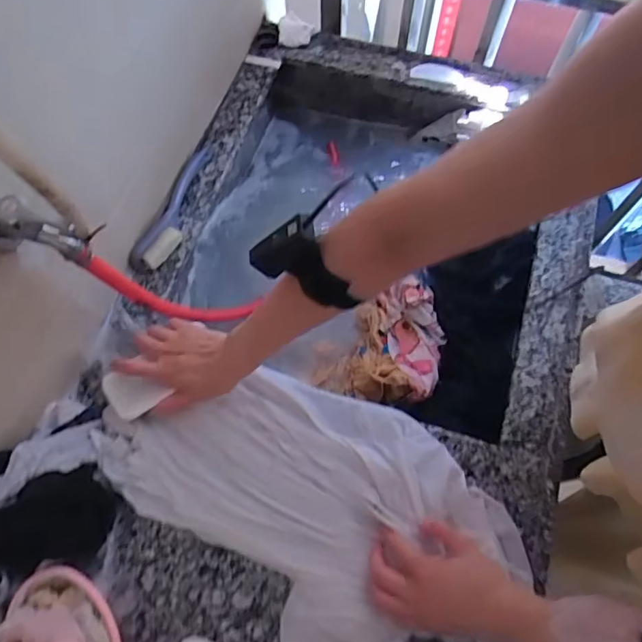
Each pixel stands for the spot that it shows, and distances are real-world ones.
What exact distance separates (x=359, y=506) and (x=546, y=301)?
1.199 feet

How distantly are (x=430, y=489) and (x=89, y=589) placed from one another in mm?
368

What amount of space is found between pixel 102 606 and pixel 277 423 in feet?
0.842

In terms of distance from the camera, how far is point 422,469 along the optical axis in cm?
61.0

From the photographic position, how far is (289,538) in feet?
1.914

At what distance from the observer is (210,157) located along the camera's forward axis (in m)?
0.816

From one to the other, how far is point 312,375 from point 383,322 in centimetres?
13.6

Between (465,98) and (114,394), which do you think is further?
(465,98)

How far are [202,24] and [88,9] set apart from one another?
0.216 meters

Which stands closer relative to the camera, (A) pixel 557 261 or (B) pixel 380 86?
(A) pixel 557 261

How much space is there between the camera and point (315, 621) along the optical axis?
0.551m

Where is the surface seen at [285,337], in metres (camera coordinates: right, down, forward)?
(-0.038, 0.017, 0.571)

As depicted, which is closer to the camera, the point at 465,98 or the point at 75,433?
the point at 75,433

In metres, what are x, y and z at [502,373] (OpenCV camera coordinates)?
(0.270, 0.078, 0.787)

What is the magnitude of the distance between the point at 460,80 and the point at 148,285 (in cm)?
60.4

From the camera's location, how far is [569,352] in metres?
0.674

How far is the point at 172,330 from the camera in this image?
0.640m

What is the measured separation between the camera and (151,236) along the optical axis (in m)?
0.714

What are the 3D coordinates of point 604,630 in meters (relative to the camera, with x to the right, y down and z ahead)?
(0.223, 0.243, 0.417)

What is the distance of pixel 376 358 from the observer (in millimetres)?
773

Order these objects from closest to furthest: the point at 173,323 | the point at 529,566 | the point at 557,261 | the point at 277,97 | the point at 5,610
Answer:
1. the point at 5,610
2. the point at 529,566
3. the point at 173,323
4. the point at 557,261
5. the point at 277,97

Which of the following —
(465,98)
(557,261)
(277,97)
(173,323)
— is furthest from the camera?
(277,97)

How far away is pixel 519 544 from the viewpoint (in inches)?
23.16
